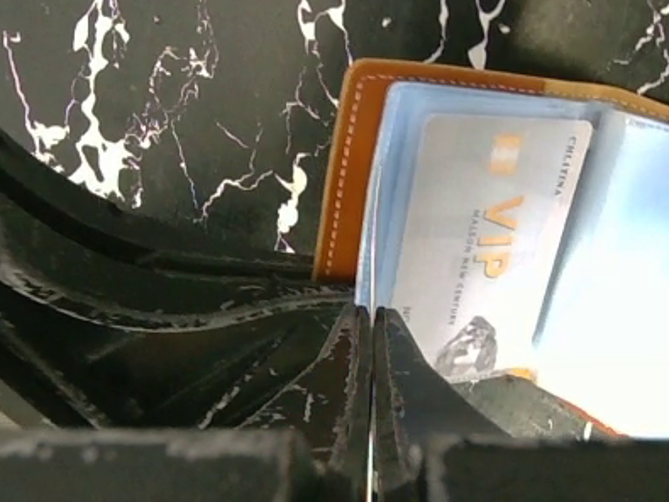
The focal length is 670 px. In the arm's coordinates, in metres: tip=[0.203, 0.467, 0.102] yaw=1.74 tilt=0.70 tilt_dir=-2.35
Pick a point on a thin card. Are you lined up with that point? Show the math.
Thin card: pixel (498, 175)
Going straight down, the gripper lands at: (446, 264)
Error right in the picture ≈ 0.011 m
Error up in the picture ≈ 0.025 m
Picture right, in the arm's axes = (cos(yaw), sin(yaw)) = (cos(1.74), sin(1.74)) = (-0.168, 0.986)
Picture up, in the arm's axes = (-sin(yaw), cos(yaw)) = (-0.986, -0.168)
Move = error right · picture right + error up · picture up = 0.011 · (-0.168, 0.986) + 0.025 · (-0.986, -0.168) = (-0.026, 0.007) m
New position = tip + move = (0.203, 0.467) + (-0.026, 0.007) = (0.177, 0.474) m
Length of the move = √((-0.026)² + 0.007²) = 0.027 m
Lined up (within 0.02 m)? 0.027 ≥ 0.02, so no
